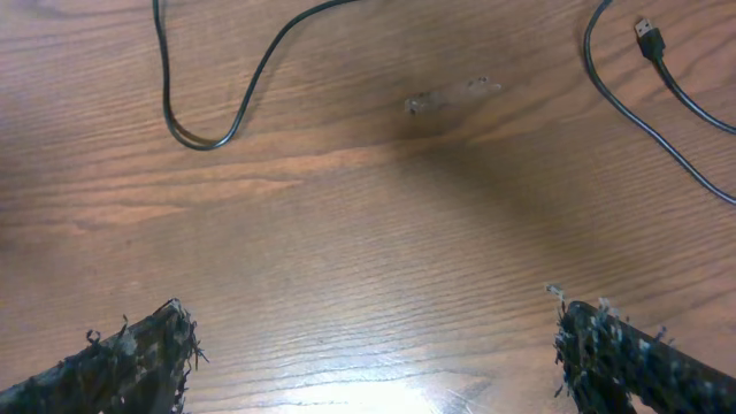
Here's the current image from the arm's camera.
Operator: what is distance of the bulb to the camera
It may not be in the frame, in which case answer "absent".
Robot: absent
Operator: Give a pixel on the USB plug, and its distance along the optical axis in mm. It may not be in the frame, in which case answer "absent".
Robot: (650, 41), 299 mm
